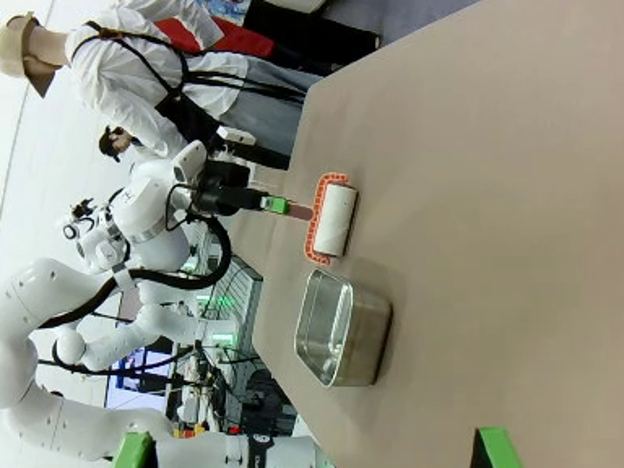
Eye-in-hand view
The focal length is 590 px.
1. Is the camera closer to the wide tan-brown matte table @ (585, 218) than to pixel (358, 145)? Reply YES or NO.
YES
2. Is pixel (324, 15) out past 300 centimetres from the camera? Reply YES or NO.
YES
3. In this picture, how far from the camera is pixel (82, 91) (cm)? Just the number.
150.5
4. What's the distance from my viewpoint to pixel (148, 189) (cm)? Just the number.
99.1
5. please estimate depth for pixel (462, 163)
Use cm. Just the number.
59.8
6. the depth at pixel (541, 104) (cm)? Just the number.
48.7
